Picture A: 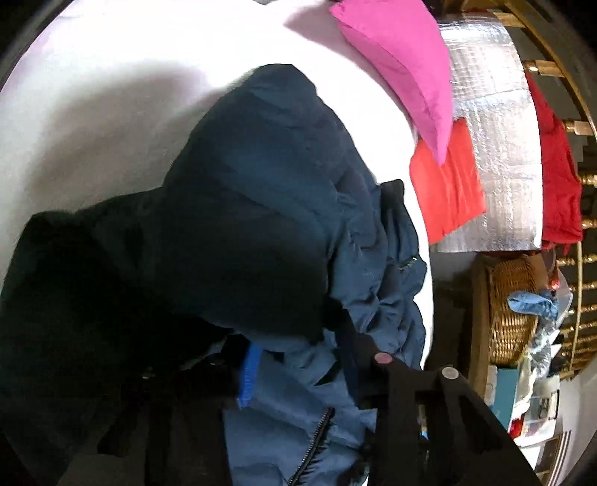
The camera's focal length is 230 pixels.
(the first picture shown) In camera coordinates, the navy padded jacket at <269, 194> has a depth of 10cm.
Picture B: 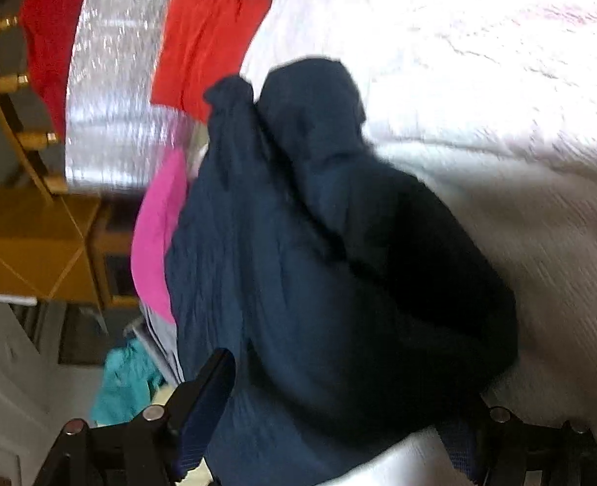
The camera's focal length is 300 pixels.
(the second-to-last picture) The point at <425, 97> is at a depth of 27cm.
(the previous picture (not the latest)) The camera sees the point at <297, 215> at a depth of 10cm.
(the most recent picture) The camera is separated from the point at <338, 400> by 9cm.
